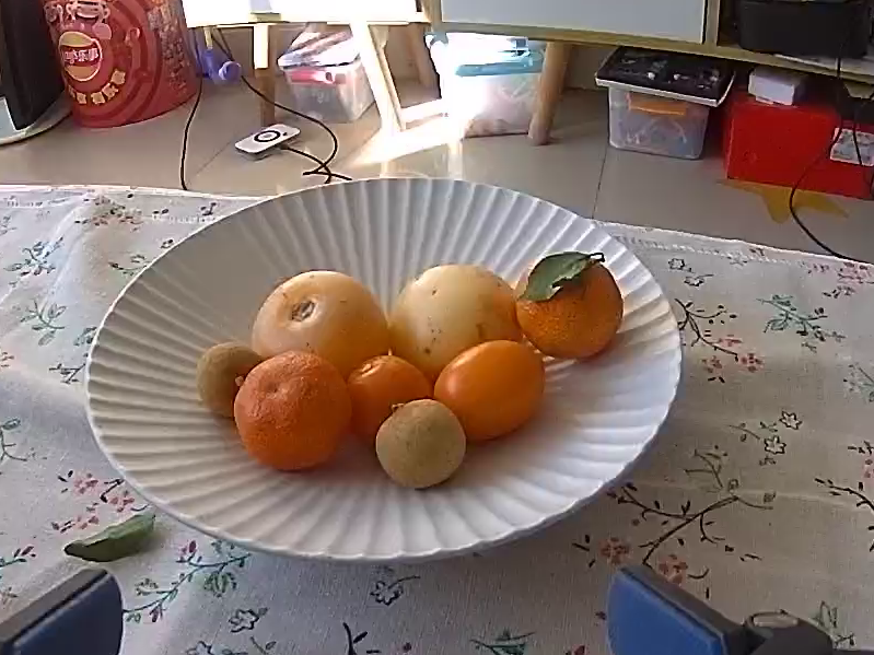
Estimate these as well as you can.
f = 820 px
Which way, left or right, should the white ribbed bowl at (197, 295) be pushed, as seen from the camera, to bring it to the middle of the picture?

right

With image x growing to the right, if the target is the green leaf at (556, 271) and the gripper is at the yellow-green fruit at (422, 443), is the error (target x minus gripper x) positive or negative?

positive

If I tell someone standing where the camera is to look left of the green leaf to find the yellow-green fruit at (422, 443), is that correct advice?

yes

